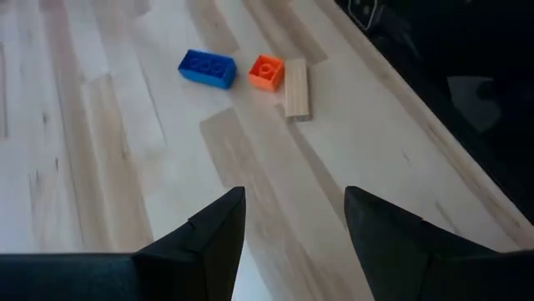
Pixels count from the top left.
[request] With respect to the blue block at (206, 68), does a leftward slide of the gripper in the camera image move it away from it or toward it? Return JSON.
[reply] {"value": "toward it"}
[request] Starting at the blue block at (206, 68) in the picture, which direction, right or left, leads horizontally to the pale natural-wood rectangular block at (297, 101)? Return JSON.
[reply] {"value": "right"}
